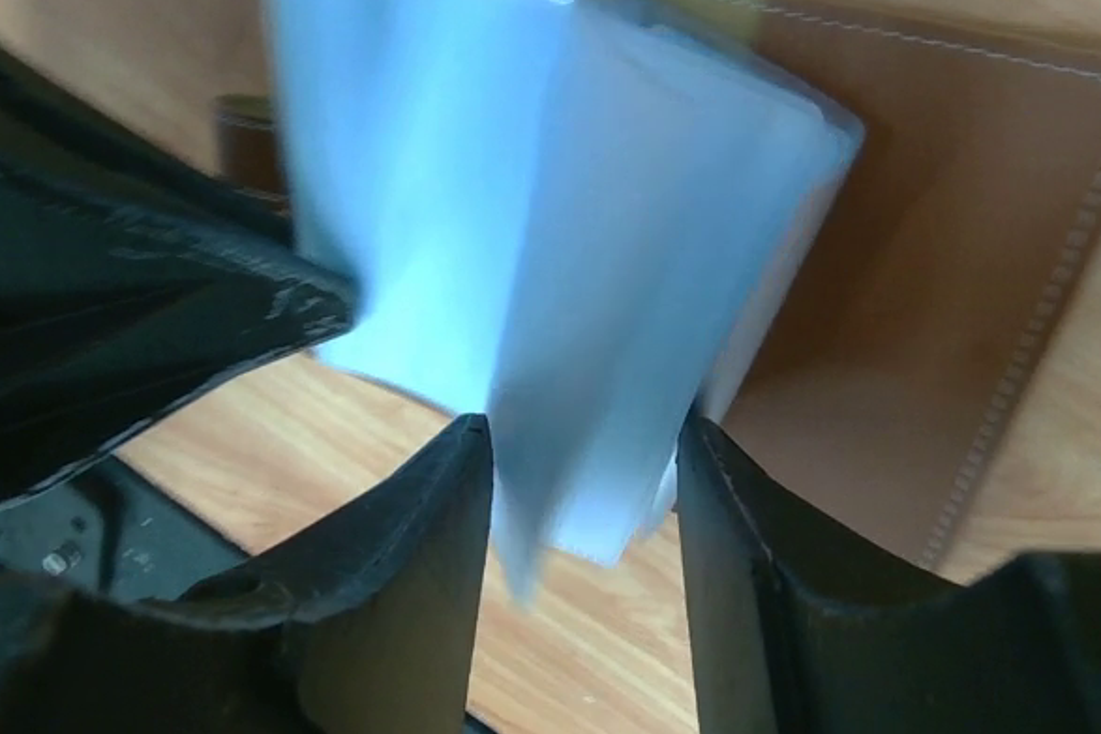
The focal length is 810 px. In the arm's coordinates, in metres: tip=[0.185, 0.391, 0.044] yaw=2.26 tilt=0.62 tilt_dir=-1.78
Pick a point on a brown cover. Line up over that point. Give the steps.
Brown cover: at (1011, 119)
Spot straight below the gripper: (562, 422)
Gap right in the picture ≈ 0.068 m
Gap up in the picture ≈ 0.056 m
Picture right, in the arm's axes = (cos(yaw), sin(yaw)) = (cos(2.26), sin(2.26)) = (-0.636, 0.772)
Picture up, in the arm's axes = (-sin(yaw), cos(yaw)) = (-0.772, -0.636)
Move = gap right × picture right + gap up × picture up = 0.068 × (-0.636, 0.772) + 0.056 × (-0.772, -0.636) = (-0.086, 0.017) m
New position = tip + move = (0.185, 0.391) + (-0.086, 0.017) = (0.099, 0.408) m
Length of the move = √((-0.086)² + 0.017²) = 0.088 m
Lined up to begin with (within 0.02 m)? 0.088 ≥ 0.02, so no
